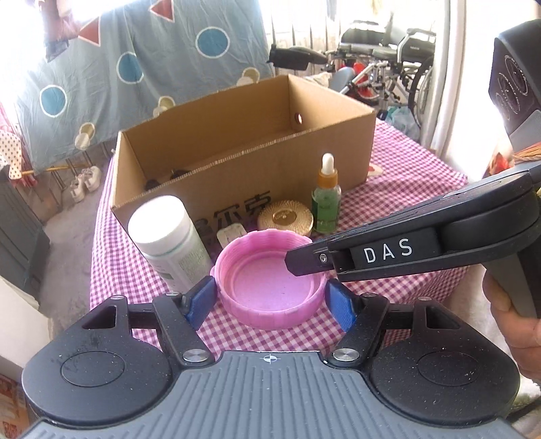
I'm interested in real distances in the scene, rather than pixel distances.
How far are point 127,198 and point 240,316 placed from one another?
199mm

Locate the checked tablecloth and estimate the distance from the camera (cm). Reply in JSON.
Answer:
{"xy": [422, 175], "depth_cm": 34.7}

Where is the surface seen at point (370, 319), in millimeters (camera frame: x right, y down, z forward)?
(35, 34, 79)

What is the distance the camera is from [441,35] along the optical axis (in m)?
0.708

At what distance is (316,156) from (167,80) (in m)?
1.458

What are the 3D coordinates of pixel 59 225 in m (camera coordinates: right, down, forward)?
(-1.243, 0.016, 1.115)

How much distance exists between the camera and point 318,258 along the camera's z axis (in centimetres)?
12.2

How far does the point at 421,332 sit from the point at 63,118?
1.812 metres

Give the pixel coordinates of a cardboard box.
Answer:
(236, 155)

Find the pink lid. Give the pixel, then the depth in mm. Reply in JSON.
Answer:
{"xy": [269, 280], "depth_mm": 156}

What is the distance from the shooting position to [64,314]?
71.7 centimetres

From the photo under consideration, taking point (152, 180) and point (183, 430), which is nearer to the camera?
point (183, 430)

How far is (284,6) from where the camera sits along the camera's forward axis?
1.243 m

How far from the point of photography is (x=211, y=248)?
0.930ft

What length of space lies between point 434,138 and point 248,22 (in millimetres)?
1290

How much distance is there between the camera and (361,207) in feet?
1.026

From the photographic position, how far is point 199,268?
0.218 metres

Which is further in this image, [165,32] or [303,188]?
[165,32]

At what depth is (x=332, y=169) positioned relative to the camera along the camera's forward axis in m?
0.237

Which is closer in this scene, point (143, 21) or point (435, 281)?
point (435, 281)
